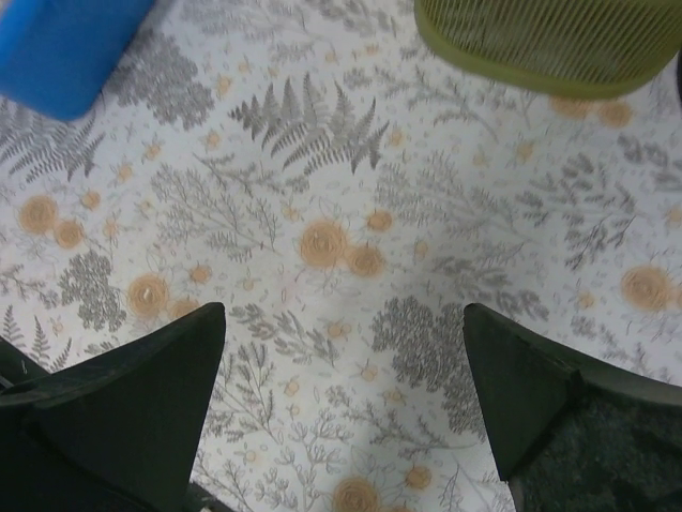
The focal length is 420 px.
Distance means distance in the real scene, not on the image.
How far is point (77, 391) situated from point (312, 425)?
0.311 meters

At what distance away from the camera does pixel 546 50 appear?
34.2cm

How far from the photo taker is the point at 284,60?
0.420 m

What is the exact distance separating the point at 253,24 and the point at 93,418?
0.449 meters

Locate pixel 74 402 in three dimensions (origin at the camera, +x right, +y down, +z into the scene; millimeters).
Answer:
(-44, 24, 68)

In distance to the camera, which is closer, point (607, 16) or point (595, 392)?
point (595, 392)

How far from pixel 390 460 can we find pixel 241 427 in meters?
0.131

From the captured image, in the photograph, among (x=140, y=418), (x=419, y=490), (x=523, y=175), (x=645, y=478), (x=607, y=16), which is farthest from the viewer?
(x=523, y=175)

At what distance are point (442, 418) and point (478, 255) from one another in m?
0.143

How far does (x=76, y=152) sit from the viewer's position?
42.7 cm

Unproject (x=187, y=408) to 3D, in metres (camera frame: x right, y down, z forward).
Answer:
(-0.042, 0.042, 0.115)

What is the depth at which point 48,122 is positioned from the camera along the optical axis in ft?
1.429

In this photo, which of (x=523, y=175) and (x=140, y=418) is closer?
(x=140, y=418)

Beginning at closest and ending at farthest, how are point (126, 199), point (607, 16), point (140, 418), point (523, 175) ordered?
1. point (140, 418)
2. point (607, 16)
3. point (523, 175)
4. point (126, 199)

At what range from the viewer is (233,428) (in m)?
0.365

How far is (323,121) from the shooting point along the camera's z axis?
1.328ft

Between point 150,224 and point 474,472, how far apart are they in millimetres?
367

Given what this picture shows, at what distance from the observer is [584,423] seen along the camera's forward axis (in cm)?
7.4

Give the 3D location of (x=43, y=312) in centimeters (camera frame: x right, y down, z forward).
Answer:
(-28.6, 5.4, 40.1)

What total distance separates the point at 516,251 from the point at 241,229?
25.0cm

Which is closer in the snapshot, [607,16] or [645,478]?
[645,478]

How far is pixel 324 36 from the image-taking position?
420mm

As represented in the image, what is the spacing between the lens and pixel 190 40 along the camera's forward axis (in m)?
0.436
